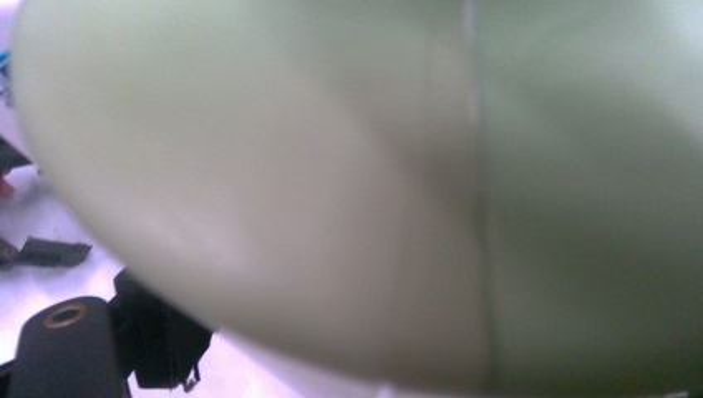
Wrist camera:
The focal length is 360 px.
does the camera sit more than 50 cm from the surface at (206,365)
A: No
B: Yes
A
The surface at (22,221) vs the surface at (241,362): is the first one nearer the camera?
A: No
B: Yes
A
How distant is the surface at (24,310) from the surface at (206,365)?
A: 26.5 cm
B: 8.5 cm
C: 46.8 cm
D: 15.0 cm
D
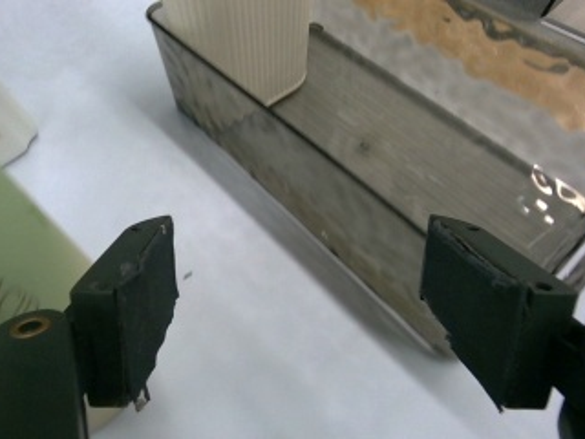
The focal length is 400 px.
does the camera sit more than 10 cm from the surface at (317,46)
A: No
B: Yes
B
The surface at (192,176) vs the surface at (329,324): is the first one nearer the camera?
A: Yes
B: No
B
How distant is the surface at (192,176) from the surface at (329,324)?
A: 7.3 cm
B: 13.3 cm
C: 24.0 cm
B
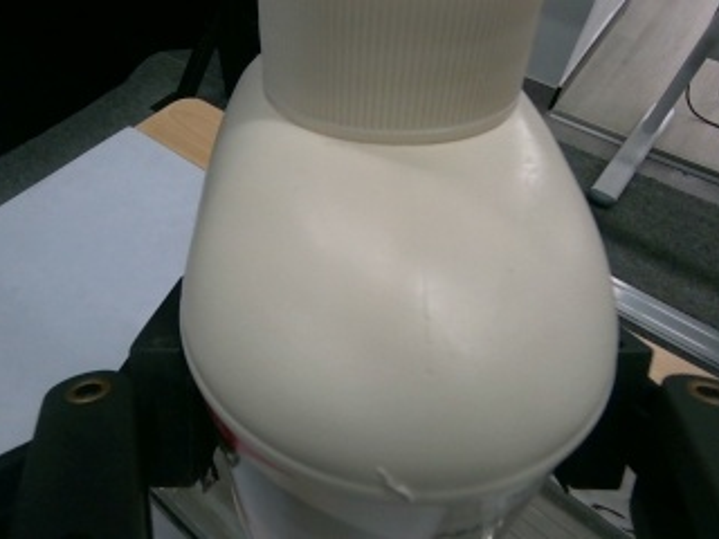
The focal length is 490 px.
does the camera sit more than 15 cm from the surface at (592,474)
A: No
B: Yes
A
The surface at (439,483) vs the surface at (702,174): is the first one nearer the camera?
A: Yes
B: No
A
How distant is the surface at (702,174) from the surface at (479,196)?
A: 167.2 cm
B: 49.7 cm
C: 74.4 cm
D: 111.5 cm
A
